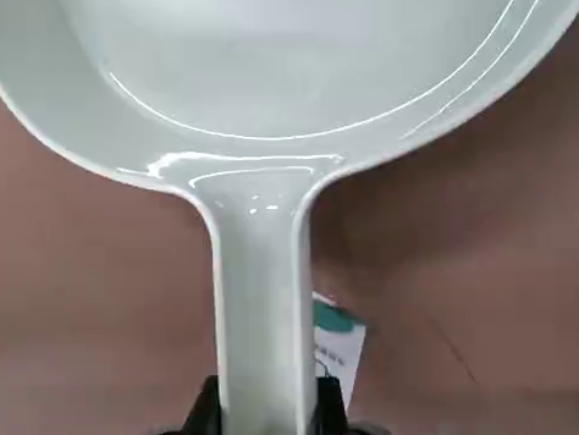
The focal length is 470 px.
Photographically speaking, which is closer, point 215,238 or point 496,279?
point 215,238

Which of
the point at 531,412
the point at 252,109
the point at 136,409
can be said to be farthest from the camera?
the point at 136,409

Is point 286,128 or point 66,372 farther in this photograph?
point 66,372

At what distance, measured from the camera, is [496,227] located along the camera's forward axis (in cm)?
19.6

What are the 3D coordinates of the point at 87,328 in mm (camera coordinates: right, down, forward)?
(-113, 62, 266)

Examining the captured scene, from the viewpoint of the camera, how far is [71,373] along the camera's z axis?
27.7 cm

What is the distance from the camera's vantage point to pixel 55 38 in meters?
0.185

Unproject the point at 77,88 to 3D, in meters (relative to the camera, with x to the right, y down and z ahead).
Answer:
(-0.079, -0.048, 0.180)

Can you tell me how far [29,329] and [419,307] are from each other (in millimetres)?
222

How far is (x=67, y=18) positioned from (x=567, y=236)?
221 mm

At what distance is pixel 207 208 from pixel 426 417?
16.1cm

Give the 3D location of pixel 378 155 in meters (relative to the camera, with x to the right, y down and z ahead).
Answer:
(0.024, -0.017, 0.129)

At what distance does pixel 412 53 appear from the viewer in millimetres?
174

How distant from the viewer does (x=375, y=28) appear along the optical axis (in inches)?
7.01

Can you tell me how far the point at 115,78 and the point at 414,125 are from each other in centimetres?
12.3

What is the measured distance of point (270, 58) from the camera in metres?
0.188

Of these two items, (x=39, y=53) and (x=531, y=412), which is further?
(x=531, y=412)

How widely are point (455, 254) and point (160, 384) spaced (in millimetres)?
173

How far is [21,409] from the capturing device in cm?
29.6

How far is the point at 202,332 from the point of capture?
0.809ft

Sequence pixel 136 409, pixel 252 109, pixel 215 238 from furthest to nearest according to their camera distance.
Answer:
pixel 136 409, pixel 252 109, pixel 215 238

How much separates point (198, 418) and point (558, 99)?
170 mm

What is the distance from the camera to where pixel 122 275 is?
251 mm
